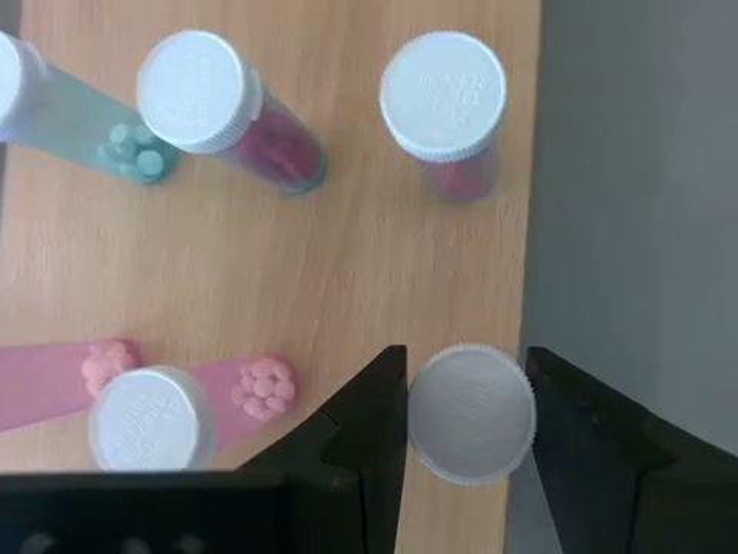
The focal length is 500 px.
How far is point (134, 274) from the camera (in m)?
0.181
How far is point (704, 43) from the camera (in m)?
0.199
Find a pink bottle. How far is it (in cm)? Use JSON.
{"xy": [169, 416], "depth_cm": 10.7}
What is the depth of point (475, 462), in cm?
9.4
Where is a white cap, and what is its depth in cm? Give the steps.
Position in the image: (443, 82)
Endpoints: (442, 33), (442, 162)
Span in pixels = 162 - 33 = 129 px
Actual span ≈ 2.7 cm
Distance = focal length · actual span / span in pixels = 500 · 2.7 / 129 = 10.5 cm
